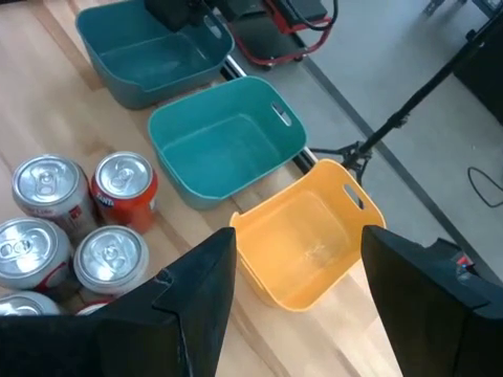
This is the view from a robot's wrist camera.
In the real world, how wide is the cans?
Answer: About 2.3 inches
Please, the length of the cans?
Answer: About 3.7 inches
The cans near (79, 226) from the orange bin near (308, 236), distance?
Answer: About 12.0 inches
